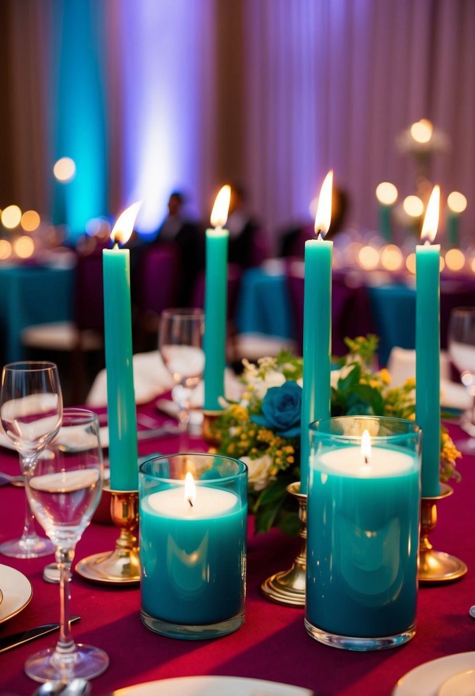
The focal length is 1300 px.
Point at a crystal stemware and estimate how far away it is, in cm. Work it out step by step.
Location: (65, 528)
Endpoints: (63, 680), (71, 408)
Span in the image = √((71 - 63)² + (680 - 408)²) = 272 px
Physical span ≈ 19.2 cm
Distance from the camera = focal length · physical span / span in the image = 1300 · 19.2 / 272 = 91.8 cm
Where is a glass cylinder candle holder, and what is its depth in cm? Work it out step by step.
Location: (364, 531)
Endpoints: (361, 650), (368, 416)
Span in the image = √((368 - 361)² + (650 - 416)²) = 234 px
Physical span ≈ 16.9 cm
Distance from the camera = focal length · physical span / span in the image = 1300 · 16.9 / 234 = 93.9 cm
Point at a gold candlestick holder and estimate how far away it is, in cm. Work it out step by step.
Location: (297, 573)
Endpoints: (284, 604), (299, 483)
Span in the image = √((299 - 284)² + (604 - 483)²) = 122 px
Physical span ≈ 9.7 cm
Distance from the camera = focal length · physical span / span in the image = 1300 · 9.7 / 122 = 103.4 cm
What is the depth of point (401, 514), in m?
0.940
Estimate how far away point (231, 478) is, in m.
0.958
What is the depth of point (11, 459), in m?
1.422
